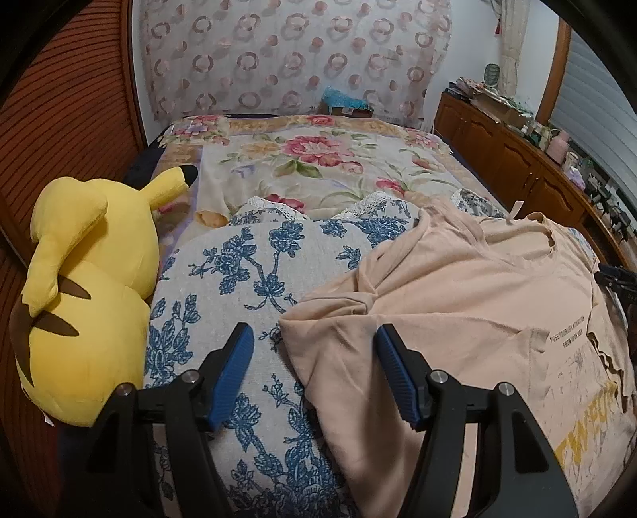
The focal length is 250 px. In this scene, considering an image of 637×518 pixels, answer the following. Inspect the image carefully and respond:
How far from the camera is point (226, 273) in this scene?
14.6 cm

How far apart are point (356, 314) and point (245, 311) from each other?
0.204ft

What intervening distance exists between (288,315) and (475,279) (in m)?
0.137

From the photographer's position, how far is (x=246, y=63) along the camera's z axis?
3.891 ft

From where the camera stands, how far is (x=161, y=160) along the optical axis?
64.4cm

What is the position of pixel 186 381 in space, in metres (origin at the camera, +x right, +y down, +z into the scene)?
(-0.043, 0.038, 0.066)

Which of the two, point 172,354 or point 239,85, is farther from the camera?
point 239,85

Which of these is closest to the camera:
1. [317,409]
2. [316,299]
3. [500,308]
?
[317,409]

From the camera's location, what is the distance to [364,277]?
13.2 cm

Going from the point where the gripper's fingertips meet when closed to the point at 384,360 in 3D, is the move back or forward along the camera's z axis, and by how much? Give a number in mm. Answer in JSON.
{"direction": "back", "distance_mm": 37}

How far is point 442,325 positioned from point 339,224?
0.103m

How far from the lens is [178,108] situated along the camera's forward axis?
1.311m

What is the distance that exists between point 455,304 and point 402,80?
1.985 meters

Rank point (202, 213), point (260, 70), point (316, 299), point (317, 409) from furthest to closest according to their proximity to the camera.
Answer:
point (260, 70)
point (202, 213)
point (316, 299)
point (317, 409)

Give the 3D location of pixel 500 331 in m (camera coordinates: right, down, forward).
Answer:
(0.124, 0.044, 0.127)

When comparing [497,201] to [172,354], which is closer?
[172,354]

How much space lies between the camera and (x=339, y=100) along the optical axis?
4.745 feet

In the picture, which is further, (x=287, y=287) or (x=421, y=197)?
(x=421, y=197)

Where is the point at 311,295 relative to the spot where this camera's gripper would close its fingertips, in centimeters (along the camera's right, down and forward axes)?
(-0.2, -1.8, 0.1)

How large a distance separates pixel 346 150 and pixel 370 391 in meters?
0.912

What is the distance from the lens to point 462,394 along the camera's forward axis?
0.201 ft

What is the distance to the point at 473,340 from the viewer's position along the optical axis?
121 mm

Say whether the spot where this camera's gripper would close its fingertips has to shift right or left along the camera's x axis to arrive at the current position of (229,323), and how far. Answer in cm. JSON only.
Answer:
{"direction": "left", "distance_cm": 4.7}

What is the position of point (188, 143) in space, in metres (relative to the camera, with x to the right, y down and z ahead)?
(-0.482, -0.462, 0.758)

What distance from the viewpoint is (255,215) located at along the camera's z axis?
51.7 centimetres

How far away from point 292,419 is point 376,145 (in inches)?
41.36

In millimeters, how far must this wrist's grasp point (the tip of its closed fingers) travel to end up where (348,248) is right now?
64
